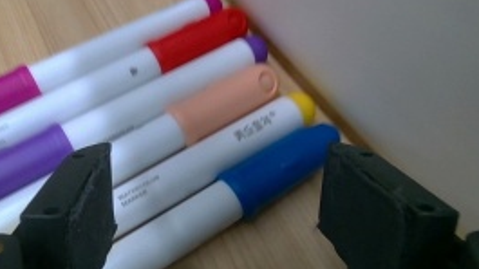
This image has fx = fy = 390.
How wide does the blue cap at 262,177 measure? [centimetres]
1.5

